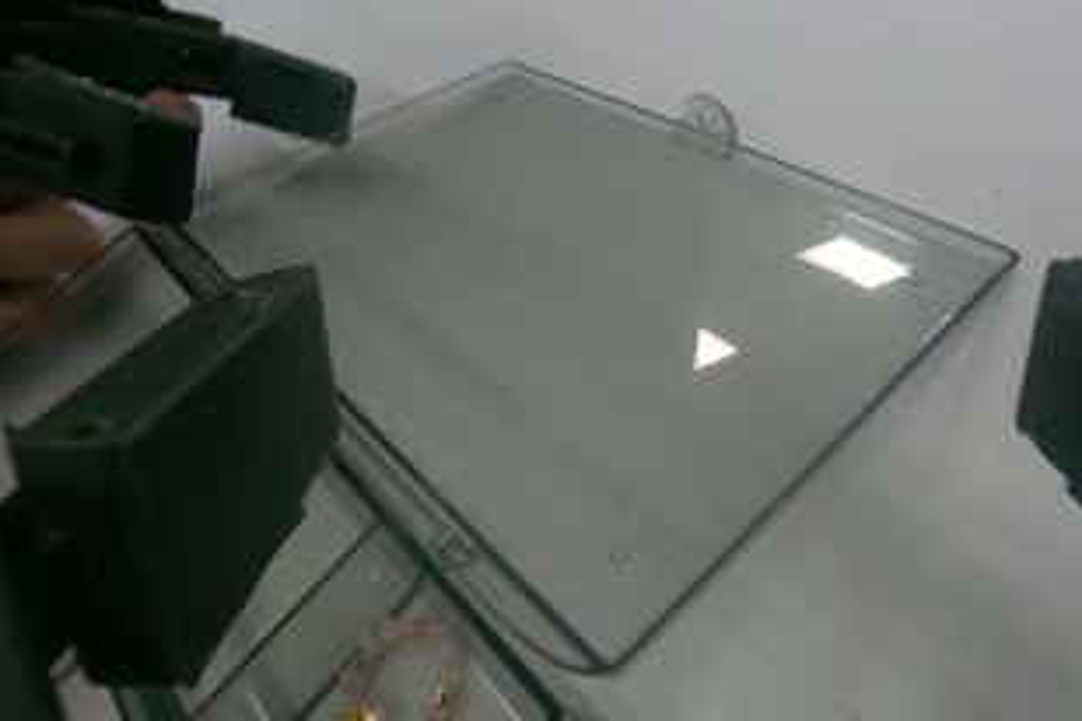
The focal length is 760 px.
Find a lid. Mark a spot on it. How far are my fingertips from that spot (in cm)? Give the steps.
Where the fingertips would meet: pixel (682, 344), depth ≈ 11.2 cm
Lid: pixel (635, 309), depth ≈ 19.2 cm
Forward = object depth - fingertip depth = 19.2 - 11.2 = 8.0 cm
Right of the fingertips ≈ -0.5 cm
Down from the fingertips ≈ -0.4 cm
Total distance = sqrt(forward^2 + right^2 + down^2) = sqrt(8.0^2 + (-0.5)^2 + (-0.4)^2) = 8.0 cm
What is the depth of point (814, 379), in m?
0.166
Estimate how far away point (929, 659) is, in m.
0.129
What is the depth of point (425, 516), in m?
0.174
